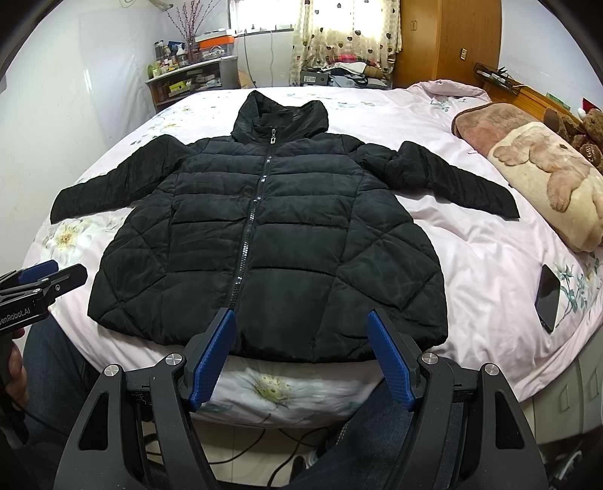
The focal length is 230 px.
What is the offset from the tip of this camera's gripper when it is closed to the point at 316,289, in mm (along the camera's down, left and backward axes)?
(5, -17, -132)

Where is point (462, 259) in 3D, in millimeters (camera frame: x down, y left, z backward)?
(11, -258, -303)

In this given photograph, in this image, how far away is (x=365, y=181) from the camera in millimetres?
407

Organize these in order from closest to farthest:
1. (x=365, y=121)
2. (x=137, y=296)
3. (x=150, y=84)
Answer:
1. (x=137, y=296)
2. (x=365, y=121)
3. (x=150, y=84)

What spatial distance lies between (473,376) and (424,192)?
0.429 meters

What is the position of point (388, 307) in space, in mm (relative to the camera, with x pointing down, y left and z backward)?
(58, -95, -230)

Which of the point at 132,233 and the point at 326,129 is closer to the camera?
the point at 132,233

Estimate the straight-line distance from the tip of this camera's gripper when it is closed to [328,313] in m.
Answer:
0.119

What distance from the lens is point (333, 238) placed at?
0.310 metres

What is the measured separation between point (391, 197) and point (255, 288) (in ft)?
0.902

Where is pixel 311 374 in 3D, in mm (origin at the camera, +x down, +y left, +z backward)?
(134, -13, -231)

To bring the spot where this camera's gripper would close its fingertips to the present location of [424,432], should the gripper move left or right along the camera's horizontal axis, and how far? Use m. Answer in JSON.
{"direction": "right", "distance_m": 0.033}

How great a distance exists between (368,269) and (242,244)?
0.547 feet

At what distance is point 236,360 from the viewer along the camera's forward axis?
233mm

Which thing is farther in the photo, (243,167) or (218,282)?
(243,167)

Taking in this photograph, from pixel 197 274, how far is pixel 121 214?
0.312 metres

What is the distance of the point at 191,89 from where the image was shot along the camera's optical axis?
142.9 centimetres

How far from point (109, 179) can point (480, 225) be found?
2.803 ft

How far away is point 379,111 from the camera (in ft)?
2.477

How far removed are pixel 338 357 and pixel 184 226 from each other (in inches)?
11.17

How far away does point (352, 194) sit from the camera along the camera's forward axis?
1.229 ft

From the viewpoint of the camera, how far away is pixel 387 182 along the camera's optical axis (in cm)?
42.4

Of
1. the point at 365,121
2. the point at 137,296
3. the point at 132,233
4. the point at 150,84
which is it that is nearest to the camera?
the point at 137,296

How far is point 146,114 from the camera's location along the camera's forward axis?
1.355 m

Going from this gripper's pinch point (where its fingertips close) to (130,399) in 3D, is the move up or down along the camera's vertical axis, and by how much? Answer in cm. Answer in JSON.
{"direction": "down", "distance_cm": 1.9}

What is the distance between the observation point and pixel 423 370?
67mm

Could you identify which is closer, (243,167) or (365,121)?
(243,167)
